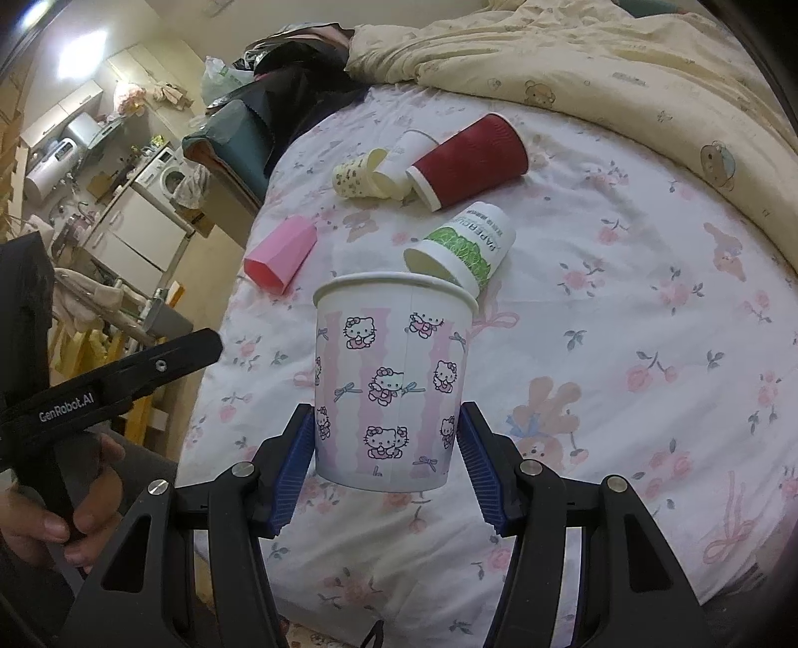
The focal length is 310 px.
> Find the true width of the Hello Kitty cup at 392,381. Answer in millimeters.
Approx. 52 mm
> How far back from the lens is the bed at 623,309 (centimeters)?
Approx. 19.2 cm
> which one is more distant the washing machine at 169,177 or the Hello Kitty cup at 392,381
The washing machine
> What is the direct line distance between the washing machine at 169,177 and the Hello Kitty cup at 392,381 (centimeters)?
Approx. 306.5 cm
